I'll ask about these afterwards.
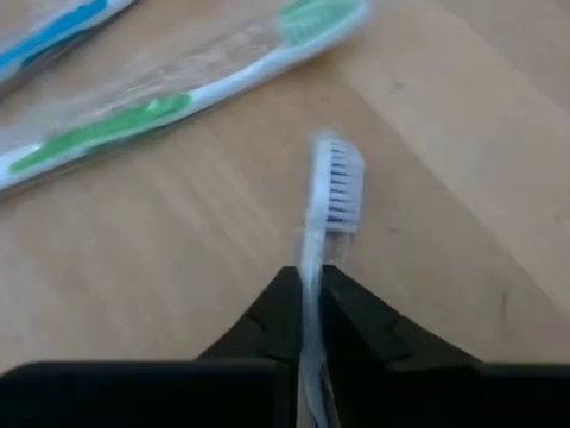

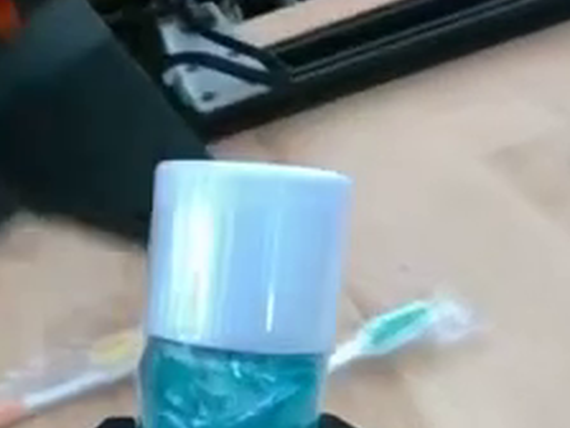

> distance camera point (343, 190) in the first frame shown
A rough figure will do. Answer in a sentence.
Seen from the camera, point (343, 190) in the first frame shown lies at a depth of 111 millimeters.
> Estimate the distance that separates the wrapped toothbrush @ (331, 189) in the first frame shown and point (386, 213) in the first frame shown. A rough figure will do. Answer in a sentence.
Taking depth into account, the wrapped toothbrush @ (331, 189) in the first frame shown and point (386, 213) in the first frame shown are 17 millimeters apart.
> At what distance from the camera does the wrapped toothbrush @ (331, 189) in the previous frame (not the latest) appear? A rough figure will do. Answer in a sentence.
In camera coordinates, the wrapped toothbrush @ (331, 189) in the previous frame (not the latest) has a depth of 111 millimeters.
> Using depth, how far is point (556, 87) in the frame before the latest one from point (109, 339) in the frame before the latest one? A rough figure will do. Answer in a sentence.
Point (109, 339) in the frame before the latest one lies at a distance from point (556, 87) in the frame before the latest one of about 149 millimeters.
